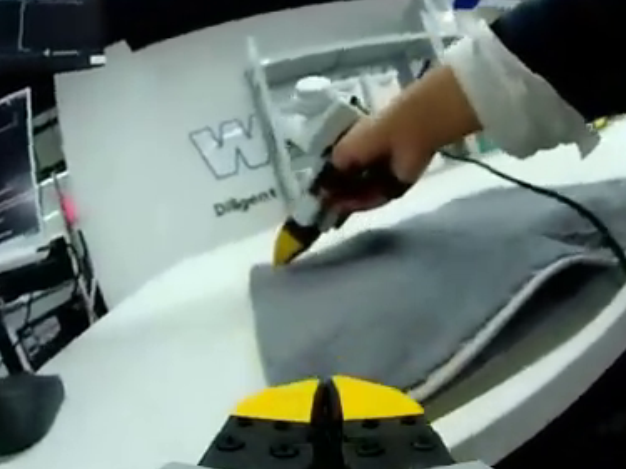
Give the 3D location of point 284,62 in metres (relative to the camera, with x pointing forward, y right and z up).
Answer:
(2.367, -0.215, 1.253)

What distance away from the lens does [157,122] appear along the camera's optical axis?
270.8 cm

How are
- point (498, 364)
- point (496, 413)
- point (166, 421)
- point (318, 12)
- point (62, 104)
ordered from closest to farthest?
1. point (496, 413)
2. point (498, 364)
3. point (166, 421)
4. point (62, 104)
5. point (318, 12)

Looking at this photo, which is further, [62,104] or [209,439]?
[62,104]

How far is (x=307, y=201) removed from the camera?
382 mm

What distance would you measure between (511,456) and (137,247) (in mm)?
3061

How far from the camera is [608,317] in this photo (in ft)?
0.37

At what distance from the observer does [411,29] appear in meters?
2.87

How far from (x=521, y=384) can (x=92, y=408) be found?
9.59 inches

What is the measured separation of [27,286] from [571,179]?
388.1 cm

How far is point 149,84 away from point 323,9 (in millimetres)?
1785

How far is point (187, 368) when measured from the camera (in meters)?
0.22

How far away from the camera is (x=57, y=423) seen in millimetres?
162

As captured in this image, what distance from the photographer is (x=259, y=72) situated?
7.359 ft

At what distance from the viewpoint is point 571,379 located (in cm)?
10.2

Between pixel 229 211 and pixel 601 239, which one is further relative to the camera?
pixel 229 211

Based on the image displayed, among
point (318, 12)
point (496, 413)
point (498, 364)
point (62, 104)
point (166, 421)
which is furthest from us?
point (318, 12)

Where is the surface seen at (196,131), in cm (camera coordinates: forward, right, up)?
(277.7, -98.9, 86.4)

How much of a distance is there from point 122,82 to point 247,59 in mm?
1158

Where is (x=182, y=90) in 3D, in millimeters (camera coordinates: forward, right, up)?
(2731, -1133, 1229)

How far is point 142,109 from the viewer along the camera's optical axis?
2.67 meters

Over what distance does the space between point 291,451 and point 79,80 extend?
355.5 centimetres

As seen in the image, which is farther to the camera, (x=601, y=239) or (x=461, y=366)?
(x=601, y=239)
